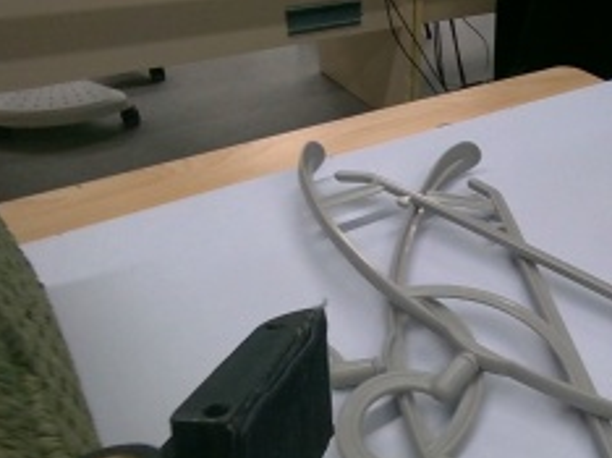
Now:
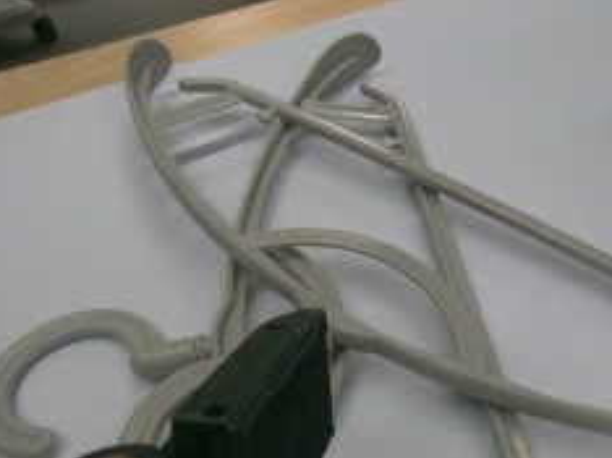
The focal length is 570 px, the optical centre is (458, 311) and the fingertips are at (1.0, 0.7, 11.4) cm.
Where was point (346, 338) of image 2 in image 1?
[483, 362]
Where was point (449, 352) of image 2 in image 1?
[556, 375]
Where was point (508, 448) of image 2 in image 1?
[609, 447]
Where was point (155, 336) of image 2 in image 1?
[338, 356]
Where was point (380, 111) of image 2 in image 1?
[483, 201]
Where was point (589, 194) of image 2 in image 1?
out of view
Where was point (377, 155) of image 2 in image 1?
[487, 232]
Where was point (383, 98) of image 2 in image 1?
[486, 191]
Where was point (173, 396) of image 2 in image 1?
[362, 400]
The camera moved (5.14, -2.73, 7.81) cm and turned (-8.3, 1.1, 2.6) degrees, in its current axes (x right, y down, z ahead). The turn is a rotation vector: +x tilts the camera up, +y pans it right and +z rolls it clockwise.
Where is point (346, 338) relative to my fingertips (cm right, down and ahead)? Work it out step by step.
Match in image 1: (483, 362)
Lens distortion: small
Corrected for the turn = (483, 362) rotated by (8.3, -1.1, -2.6) degrees = (472, 278)
Parallax in x = 472 - 346 = 126 px
Pixels from centre = 472 - 458 = 14 px
Depth = (focal length * move right - pixels from centre * move ahead) / parallax = (570 * 5.14 - 14 * 7.81) / 126 = (2929.8 - 109.34) / 126 = 2820.46 / 126 = 22.4 cm
Right of the camera = (x - centre x) * depth / focal length = (346 - 458) * 22.4 / 570 = -4.4 cm
Down from the camera = (y - centre y) * depth / focal length = (338 - 311) * 22.4 / 570 = 1.1 cm
From the fingertips = (right, down, depth) - fingertips = (-4.4, 1.1, 22.4) - (1.0, 0.7, 11.4) = (-5.4, 0.4, 11.0) cm
Between the fingers? no
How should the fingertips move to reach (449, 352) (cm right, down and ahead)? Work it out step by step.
Match in image 1: (556, 375)
Lens distortion: small
Corrected for the turn = (556, 375) rotated by (8.3, -1.1, -2.6) degrees = (545, 288)
Parallax in x = 545 - 449 = 96 px
Pixels from centre = 545 - 458 = 87 px
Depth = (focal length * move right - pixels from centre * move ahead) / parallax = (570 * 5.14 - 87 * 7.81) / 96 = (2929.8 - 679.47) / 96 = 2250.33 / 96 = 23.4 cm
Right of the camera = (x - centre x) * depth / focal length = (449 - 458) * 23.4 / 570 = -0.4 cm
Down from the camera = (y - centre y) * depth / focal length = (352 - 311) * 23.4 / 570 = 1.7 cm
From the fingertips = (right, down, depth) - fingertips = (-0.4, 1.7, 23.4) - (1.0, 0.7, 11.4) = (-1.4, 1.0, 12.0) cm
Between the fingers? no
